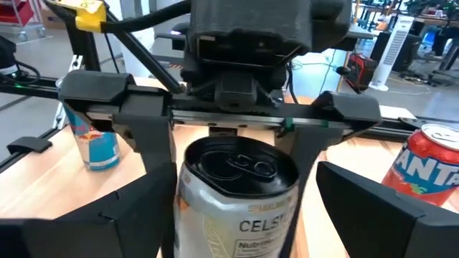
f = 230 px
Side offset from my fingertips to the red can near (423, 173)?
a) 21.8 cm to the right
b) 21.8 cm to the left
Answer:
a
If we only count the gripper's forward direction, how far is the blue-tabbed can near (96, 142) from the fingertips?
a) 9.5 cm
b) 19.5 cm
c) 4.6 cm
Answer:
b
what is distance of the red can near (423, 173) to the camera
a) 6.2 cm
b) 10.1 cm
c) 26.8 cm
d) 16.4 cm
Answer:
c
For alignment with the blue-tabbed can near (96, 142), what lateral step should the arm take?
a) 19.2 cm to the left
b) 19.2 cm to the right
Answer:
a
In the tool frame, what's the up-or-down component of the offset to the red can near (423, 173) from the tool axis?
a) 8.5 cm up
b) 8.5 cm down
Answer:
b
